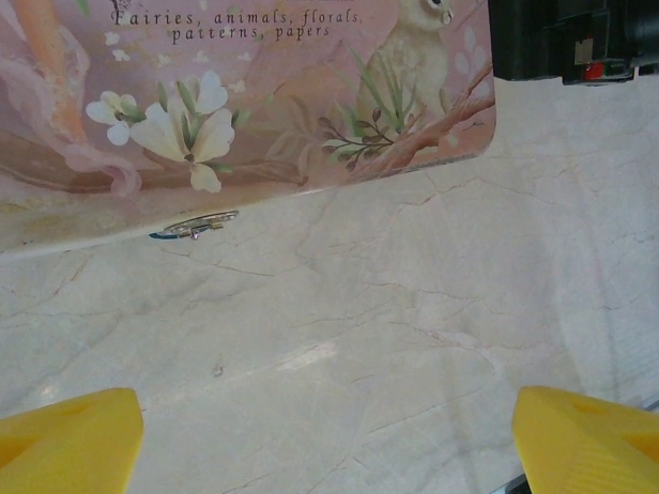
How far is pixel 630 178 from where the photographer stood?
1.251 ft

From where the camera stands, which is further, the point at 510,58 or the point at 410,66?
the point at 510,58

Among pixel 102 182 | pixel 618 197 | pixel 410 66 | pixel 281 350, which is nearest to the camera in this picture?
pixel 102 182

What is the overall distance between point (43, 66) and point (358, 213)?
17.1 cm

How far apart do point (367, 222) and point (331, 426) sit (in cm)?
12.3

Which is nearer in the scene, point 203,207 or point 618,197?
point 203,207

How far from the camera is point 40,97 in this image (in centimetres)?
9.7

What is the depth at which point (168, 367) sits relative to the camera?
200mm

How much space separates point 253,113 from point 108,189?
4.5 cm

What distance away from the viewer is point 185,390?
20.6 centimetres

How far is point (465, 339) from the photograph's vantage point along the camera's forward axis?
0.979ft

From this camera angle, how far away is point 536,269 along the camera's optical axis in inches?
12.95

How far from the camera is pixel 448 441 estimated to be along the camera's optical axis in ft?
0.989

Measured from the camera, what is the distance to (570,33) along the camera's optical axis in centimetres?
18.1

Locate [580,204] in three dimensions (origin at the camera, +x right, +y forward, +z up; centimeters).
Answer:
(20.8, 34.8, 3.5)

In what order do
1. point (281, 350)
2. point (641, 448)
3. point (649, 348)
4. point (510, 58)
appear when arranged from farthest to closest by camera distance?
point (649, 348) → point (281, 350) → point (510, 58) → point (641, 448)

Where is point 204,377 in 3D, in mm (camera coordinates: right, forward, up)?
(-63, 210, -66)

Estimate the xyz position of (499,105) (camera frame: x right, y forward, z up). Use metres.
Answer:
(0.117, 0.290, 0.097)

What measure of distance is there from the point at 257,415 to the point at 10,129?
0.591 feet

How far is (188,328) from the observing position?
20.3 cm

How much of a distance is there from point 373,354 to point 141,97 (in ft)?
0.657

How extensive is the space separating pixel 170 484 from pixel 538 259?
29.4 cm

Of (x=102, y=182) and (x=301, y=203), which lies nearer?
(x=102, y=182)
